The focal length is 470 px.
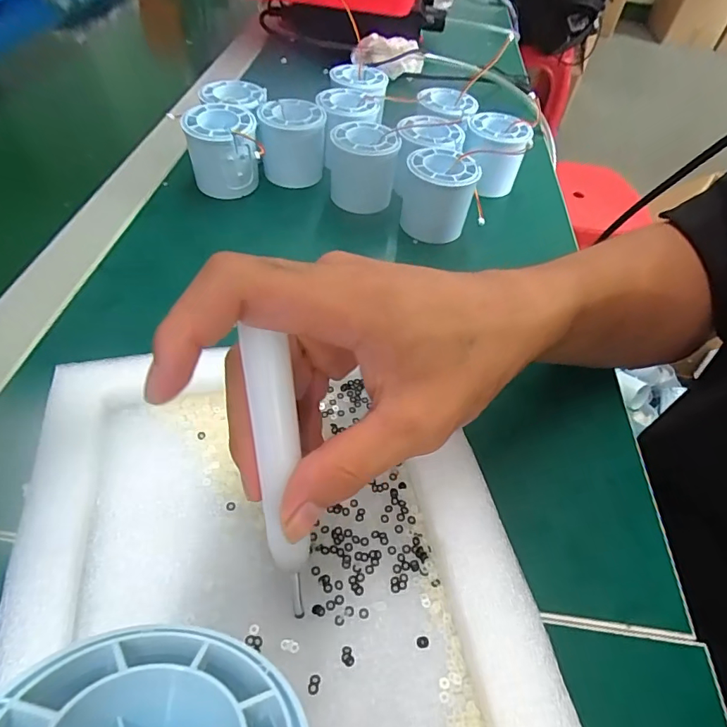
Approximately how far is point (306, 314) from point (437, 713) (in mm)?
148

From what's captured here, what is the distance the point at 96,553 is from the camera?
19.2cm

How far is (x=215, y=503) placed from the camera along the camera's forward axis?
21.0cm

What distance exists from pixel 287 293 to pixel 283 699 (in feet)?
0.32

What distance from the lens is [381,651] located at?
17.9 cm

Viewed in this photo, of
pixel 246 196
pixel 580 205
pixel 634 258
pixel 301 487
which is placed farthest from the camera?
pixel 580 205

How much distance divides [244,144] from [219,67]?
1.063 feet

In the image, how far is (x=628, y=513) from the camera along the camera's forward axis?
9.51 inches

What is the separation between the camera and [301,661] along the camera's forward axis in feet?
0.57

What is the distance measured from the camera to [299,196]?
1.332 ft

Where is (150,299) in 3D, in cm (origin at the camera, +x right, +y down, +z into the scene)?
(-14.6, -4.4, 32.4)

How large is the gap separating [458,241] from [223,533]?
280 millimetres

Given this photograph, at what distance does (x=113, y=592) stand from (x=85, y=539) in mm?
27

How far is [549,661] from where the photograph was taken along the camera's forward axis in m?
0.17

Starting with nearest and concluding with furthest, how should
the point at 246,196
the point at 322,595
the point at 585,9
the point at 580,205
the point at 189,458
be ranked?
the point at 322,595
the point at 189,458
the point at 246,196
the point at 580,205
the point at 585,9

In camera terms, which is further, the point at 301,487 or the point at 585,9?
the point at 585,9

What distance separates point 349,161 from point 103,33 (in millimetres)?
1116

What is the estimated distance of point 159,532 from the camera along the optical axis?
200mm

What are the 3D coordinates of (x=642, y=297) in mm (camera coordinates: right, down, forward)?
(143, -34, 243)

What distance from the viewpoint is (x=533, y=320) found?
0.18 meters

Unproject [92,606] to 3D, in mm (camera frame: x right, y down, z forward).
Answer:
(-102, 92, 179)

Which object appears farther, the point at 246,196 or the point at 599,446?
the point at 246,196

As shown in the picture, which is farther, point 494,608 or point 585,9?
point 585,9
